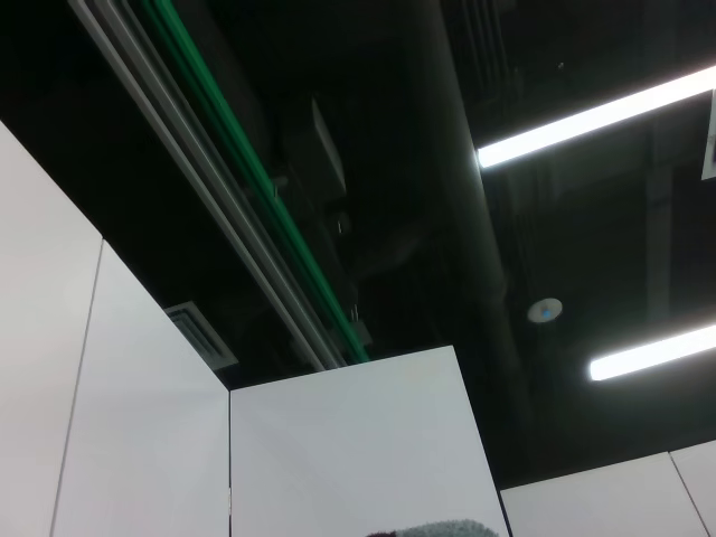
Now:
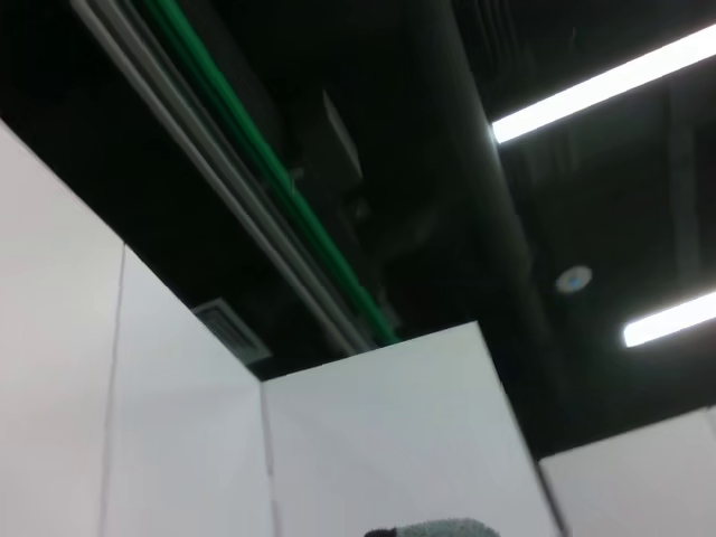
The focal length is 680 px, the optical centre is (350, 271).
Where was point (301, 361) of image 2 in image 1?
[268, 372]
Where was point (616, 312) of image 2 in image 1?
[584, 346]
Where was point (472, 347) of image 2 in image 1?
[448, 371]
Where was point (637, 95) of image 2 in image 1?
[620, 134]
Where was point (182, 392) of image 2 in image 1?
[149, 396]
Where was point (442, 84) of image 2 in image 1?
[432, 106]
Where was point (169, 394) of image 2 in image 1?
[135, 397]
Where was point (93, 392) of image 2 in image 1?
[56, 389]
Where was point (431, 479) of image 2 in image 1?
[397, 503]
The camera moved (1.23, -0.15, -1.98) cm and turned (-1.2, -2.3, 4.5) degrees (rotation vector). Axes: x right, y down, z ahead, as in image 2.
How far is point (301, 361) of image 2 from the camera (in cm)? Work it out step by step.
Same point in image 1: (268, 372)
Lens distortion: small
Corrected for the turn = (268, 372) rotated by (1.2, 2.3, -4.5) degrees = (303, 362)
Disparity in x = 303 - 301 = 2 px, too small to triangulate
Depth ≈ 331.5 cm
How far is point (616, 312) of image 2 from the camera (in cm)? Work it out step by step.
Same point in image 1: (584, 346)
Lens distortion: small
Corrected for the turn = (584, 346) rotated by (1.2, 2.3, -4.5) degrees = (619, 313)
Disparity in x = 619 - 616 = 3 px, too small to triangulate
Depth ≈ 437.2 cm
